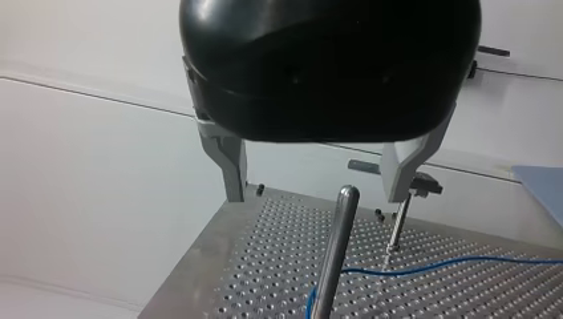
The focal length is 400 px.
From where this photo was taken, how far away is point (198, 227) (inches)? 48.6 inches.
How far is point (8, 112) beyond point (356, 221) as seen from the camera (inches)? 22.3 inches.
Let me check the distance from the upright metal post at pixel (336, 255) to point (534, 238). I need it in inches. 44.7 inches.
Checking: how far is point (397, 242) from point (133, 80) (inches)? 38.1 inches.
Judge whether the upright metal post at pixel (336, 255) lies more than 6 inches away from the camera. Yes.
